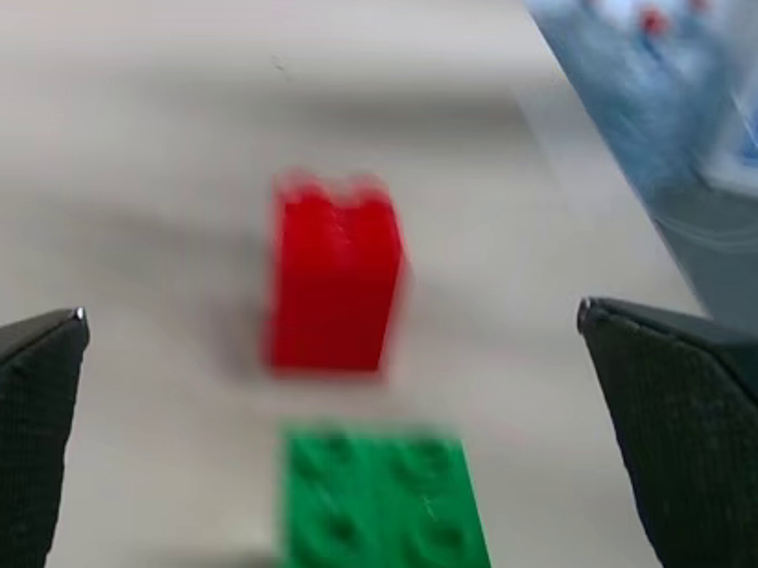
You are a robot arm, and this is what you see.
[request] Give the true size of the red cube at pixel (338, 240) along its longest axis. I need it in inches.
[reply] 1.8 inches.
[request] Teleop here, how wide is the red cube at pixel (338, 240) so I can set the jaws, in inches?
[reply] 1.2 inches.
